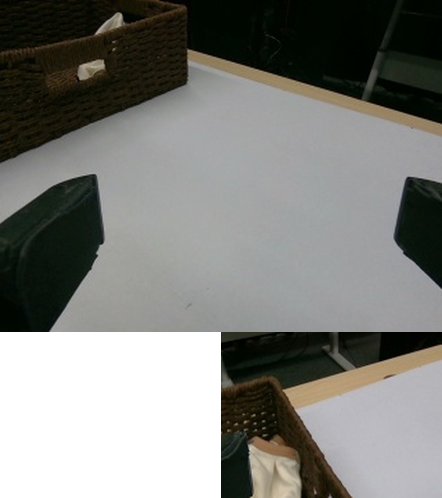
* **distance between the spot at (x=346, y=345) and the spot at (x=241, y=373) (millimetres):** 788
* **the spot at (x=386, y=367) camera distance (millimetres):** 650
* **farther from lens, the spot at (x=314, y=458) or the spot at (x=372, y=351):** spot at (x=372, y=351)
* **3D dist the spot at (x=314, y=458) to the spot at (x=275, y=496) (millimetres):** 66
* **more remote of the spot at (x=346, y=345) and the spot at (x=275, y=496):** spot at (x=346, y=345)
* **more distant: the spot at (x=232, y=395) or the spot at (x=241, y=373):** spot at (x=241, y=373)
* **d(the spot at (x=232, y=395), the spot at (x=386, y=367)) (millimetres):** 411
